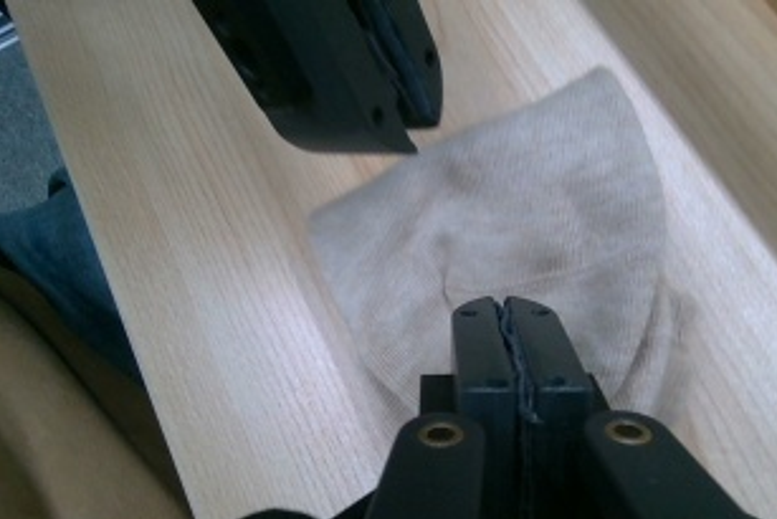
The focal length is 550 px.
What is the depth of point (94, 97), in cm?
18.4
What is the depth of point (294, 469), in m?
0.15
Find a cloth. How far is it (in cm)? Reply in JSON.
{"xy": [522, 211], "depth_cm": 15.4}
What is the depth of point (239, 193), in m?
0.17
